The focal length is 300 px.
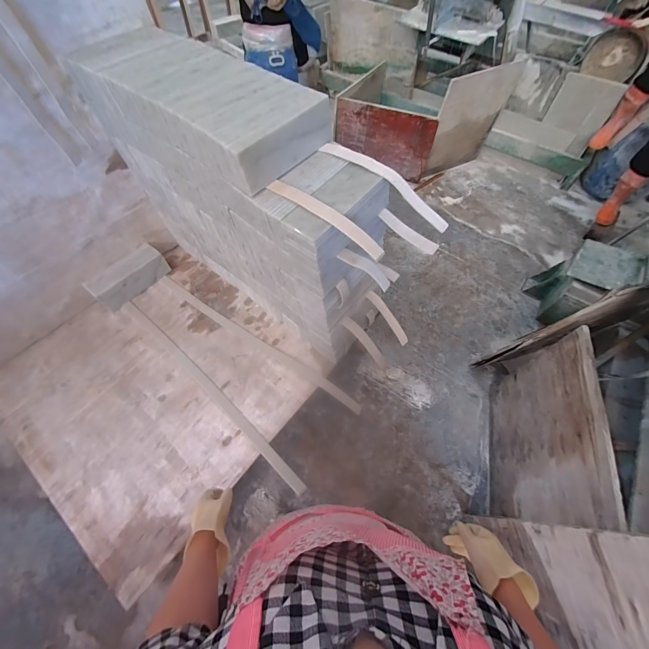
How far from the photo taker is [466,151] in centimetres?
211.2

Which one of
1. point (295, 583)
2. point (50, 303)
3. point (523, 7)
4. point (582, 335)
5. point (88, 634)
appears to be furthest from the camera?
point (523, 7)

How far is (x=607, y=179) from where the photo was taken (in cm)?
189.2

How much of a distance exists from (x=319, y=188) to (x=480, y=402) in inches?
46.47

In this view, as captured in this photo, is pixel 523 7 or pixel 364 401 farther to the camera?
pixel 523 7

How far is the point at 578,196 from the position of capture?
79.80 inches

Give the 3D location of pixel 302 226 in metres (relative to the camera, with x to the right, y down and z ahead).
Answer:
(-0.049, -0.223, 0.681)

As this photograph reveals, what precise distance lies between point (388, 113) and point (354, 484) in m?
1.990

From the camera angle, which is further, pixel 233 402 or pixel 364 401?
pixel 364 401

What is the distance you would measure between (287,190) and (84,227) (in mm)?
966

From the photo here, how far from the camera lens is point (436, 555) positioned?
0.263m

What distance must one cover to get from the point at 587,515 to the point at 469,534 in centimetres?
41.2

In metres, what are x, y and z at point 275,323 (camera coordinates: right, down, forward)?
(-0.206, -0.003, 1.266)

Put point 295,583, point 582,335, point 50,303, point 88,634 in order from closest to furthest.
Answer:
point 295,583 → point 582,335 → point 88,634 → point 50,303

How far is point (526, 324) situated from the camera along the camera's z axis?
5.184 ft

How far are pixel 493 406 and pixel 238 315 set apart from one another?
1178 millimetres

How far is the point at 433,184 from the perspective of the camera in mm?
2093

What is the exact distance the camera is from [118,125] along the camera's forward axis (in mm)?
970

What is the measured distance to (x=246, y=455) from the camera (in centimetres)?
99.8

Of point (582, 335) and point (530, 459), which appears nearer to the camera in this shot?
point (582, 335)

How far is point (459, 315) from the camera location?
1591mm

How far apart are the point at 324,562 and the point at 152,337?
1.209 metres

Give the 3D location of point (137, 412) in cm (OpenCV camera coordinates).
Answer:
(-67.2, 31.6, 108.1)
